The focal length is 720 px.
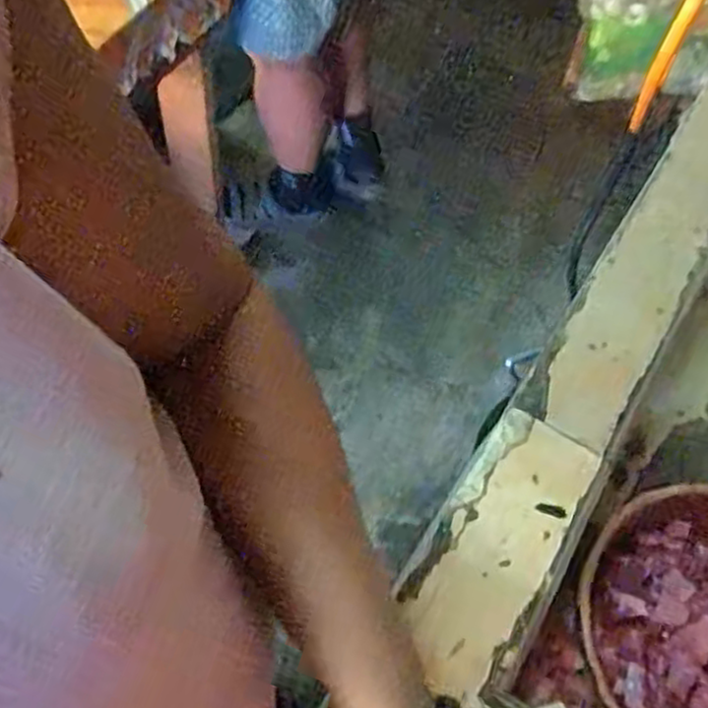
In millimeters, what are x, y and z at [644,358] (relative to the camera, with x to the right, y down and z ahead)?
(212, 6, 541)

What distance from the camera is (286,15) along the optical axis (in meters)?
0.959

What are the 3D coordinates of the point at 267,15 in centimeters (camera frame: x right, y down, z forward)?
(-11.8, -44.5, 96.9)

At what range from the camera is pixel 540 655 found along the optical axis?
520mm

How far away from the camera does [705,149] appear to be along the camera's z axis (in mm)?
631

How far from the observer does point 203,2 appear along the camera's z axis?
2.790 ft

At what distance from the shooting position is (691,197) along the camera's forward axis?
615mm

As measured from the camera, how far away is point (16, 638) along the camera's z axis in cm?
14.7

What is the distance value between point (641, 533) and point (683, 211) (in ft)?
0.866

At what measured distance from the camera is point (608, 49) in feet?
5.182

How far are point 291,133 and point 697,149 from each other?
951 millimetres

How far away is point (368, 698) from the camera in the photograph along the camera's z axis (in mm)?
303

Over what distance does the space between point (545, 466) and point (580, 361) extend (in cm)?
8.8

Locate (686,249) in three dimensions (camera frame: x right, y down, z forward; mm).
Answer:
(260, -80, 583)

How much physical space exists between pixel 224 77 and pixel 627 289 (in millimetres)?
912

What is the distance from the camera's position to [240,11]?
98.2 cm
